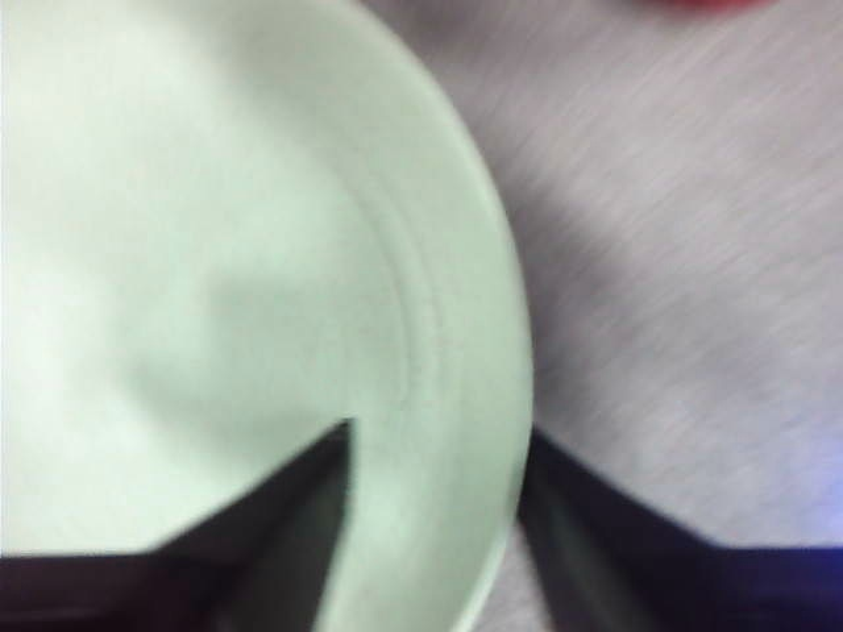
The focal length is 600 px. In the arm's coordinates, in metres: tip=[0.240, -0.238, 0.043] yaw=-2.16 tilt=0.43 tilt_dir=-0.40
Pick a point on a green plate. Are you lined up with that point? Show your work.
Green plate: pixel (258, 253)
Where the gripper would land: (433, 434)
Error right in the picture ~ -0.048 m
Error up in the picture ~ 0.047 m
Picture right, in the arm's axes = (cos(yaw), sin(yaw)) = (cos(-2.16), sin(-2.16)) = (-0.556, -0.831)
Picture up, in the arm's axes = (-sin(yaw), cos(yaw)) = (0.831, -0.556)
Move = error right * picture right + error up * picture up = -0.048 * (-0.556, -0.831) + 0.047 * (0.831, -0.556) = (0.066, 0.014) m
Target = tip + move = (0.240, -0.238) + (0.066, 0.014) = (0.306, -0.224) m
Length of the move = sqrt(0.066**2 + 0.014**2) = 0.067 m
Lined up (within 0.02 m)? 0.067 >= 0.02, so no
